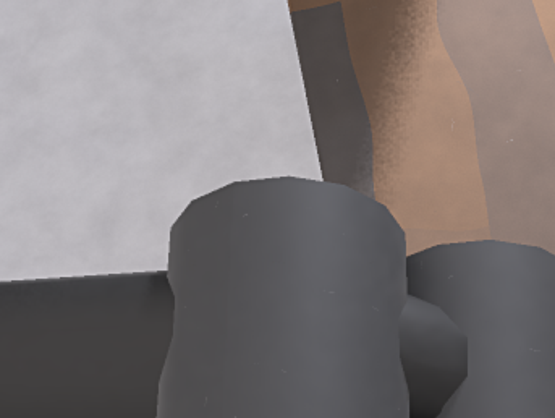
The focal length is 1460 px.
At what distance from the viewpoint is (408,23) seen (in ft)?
3.05

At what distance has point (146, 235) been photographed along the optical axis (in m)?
1.84

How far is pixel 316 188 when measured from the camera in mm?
516

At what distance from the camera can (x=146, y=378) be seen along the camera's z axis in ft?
1.68

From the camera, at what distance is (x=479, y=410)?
0.51 metres
